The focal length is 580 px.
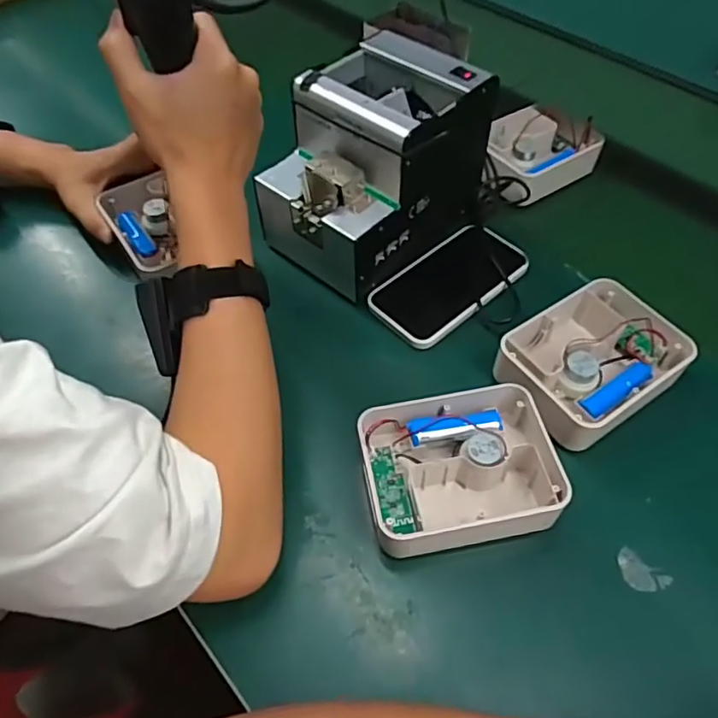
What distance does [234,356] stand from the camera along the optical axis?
14.08 inches

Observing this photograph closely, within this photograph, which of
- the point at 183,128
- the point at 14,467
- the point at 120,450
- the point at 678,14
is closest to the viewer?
the point at 14,467

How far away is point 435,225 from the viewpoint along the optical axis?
550mm

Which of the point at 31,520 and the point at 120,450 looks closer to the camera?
the point at 31,520

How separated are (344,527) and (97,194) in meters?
0.403

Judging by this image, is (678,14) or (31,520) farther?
(678,14)

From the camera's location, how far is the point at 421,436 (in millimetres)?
414

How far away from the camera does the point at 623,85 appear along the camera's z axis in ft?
3.322

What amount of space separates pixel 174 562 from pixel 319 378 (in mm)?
218

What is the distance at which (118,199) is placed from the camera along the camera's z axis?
0.563 m

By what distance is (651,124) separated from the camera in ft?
3.303

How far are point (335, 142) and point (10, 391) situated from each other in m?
0.333

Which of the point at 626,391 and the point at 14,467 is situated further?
the point at 626,391

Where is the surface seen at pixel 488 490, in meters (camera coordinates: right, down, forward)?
(0.093, 0.094, 0.417)

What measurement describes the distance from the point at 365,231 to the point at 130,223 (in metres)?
0.248

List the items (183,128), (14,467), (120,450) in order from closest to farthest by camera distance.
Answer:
(14,467), (120,450), (183,128)

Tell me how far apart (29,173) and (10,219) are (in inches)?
2.02

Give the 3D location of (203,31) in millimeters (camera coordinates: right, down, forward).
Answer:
(-101, -213, 377)

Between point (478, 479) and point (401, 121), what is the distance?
275 mm

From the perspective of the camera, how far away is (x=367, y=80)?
532 millimetres

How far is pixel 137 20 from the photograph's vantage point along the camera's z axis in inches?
14.08

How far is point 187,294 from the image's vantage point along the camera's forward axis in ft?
1.243

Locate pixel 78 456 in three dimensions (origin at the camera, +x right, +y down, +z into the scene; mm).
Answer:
(-134, 46, 276)
